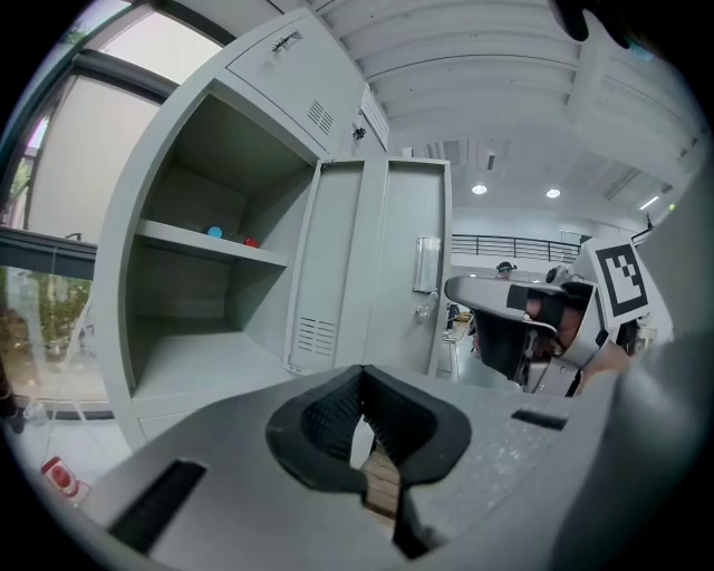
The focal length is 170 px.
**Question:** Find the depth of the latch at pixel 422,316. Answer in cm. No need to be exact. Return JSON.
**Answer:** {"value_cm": 25}

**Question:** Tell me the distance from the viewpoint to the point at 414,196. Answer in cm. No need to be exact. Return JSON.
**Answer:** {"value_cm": 27}

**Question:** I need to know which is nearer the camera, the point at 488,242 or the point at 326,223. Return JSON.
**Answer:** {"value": "point at 326,223"}

